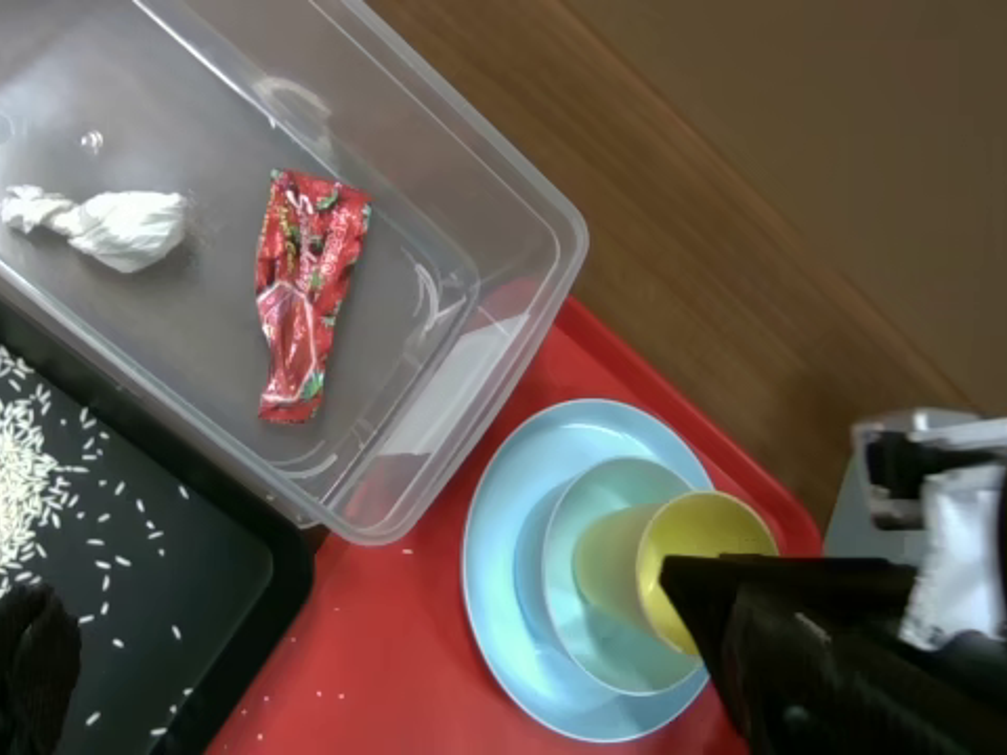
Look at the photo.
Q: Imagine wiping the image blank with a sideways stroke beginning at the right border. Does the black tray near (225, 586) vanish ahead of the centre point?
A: no
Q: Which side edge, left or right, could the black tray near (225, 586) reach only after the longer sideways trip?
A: right
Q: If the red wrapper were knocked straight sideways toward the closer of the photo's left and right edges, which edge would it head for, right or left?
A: left
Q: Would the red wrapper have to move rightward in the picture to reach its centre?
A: yes
